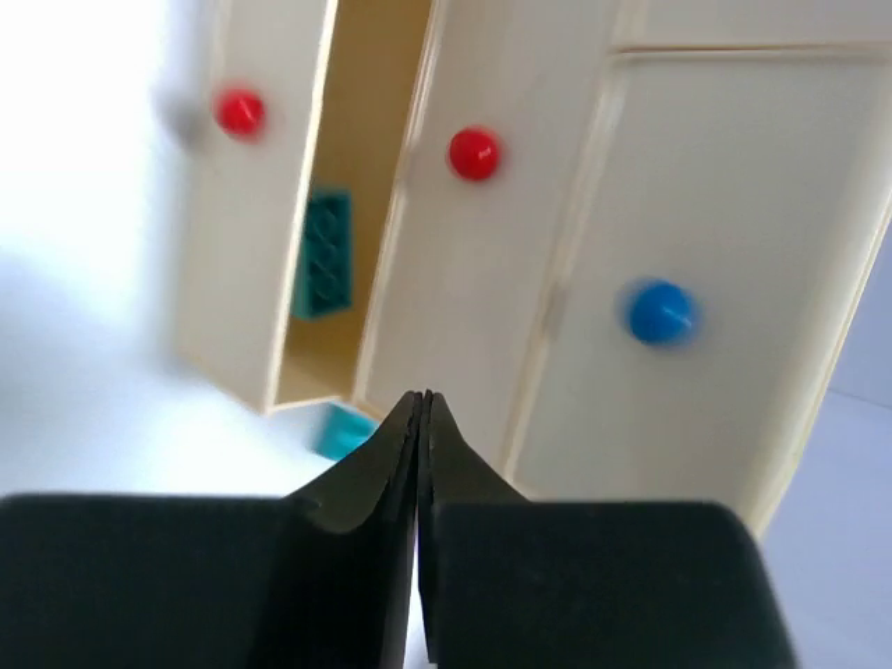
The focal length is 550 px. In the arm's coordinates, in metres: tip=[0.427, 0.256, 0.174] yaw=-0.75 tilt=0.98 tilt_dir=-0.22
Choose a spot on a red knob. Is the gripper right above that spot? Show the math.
Red knob: pixel (475, 156)
Where the gripper would land: (147, 280)
Offset right in the picture ≈ 0.069 m
Offset up in the picture ≈ 0.055 m
Picture right, in the arm's axes = (cos(yaw), sin(yaw)) = (cos(-0.75), sin(-0.75)) = (0.732, -0.682)
Picture up, in the arm's axes = (-sin(yaw), cos(yaw)) = (0.682, 0.732)
Move = offset right · picture right + offset up · picture up = 0.069 · (0.732, -0.682) + 0.055 · (0.682, 0.732) = (0.088, -0.007) m
Goal = tip + move = (0.427, 0.256) + (0.088, -0.007) = (0.515, 0.249) m
Distance to move = √(0.088² + (-0.007)²) = 0.088 m
Lined up (within 0.02 m)? 0.088 ≥ 0.02, so no
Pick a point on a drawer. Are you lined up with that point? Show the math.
Drawer: pixel (742, 191)
Where the gripper would land: (147, 280)
Offset right in the picture ≈ 0.075 m
Offset up in the picture ≈ 0.053 m
Picture right, in the arm's axes = (cos(yaw), sin(yaw)) = (cos(-0.75), sin(-0.75)) = (0.732, -0.682)
Picture up, in the arm's axes = (-sin(yaw), cos(yaw)) = (0.682, 0.732)
Move = offset right · picture right + offset up · picture up = 0.075 · (0.732, -0.682) + 0.053 · (0.682, 0.732) = (0.091, -0.012) m
Goal = tip + move = (0.427, 0.256) + (0.091, -0.012) = (0.518, 0.244) m
Distance to move = √(0.091² + (-0.012)²) = 0.092 m
Lined up (within 0.02 m)? 0.092 ≥ 0.02, so no
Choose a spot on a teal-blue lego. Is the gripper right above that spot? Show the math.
Teal-blue lego: pixel (324, 278)
Where the gripper would land: (147, 280)
Offset right in the picture ≈ 0.075 m
Offset up in the picture ≈ -0.013 m
Picture right, in the arm's axes = (cos(yaw), sin(yaw)) = (cos(-0.75), sin(-0.75)) = (0.732, -0.682)
Picture up, in the arm's axes = (-sin(yaw), cos(yaw)) = (0.682, 0.732)
Move = offset right · picture right + offset up · picture up = 0.075 · (0.732, -0.682) + (-0.013) · (0.682, 0.732) = (0.046, -0.061) m
Goal = tip + move = (0.427, 0.256) + (0.046, -0.061) = (0.473, 0.195) m
Distance to move = √(0.046² + (-0.061)²) = 0.076 m
Lined up (within 0.02 m)? 0.076 ≥ 0.02, so no
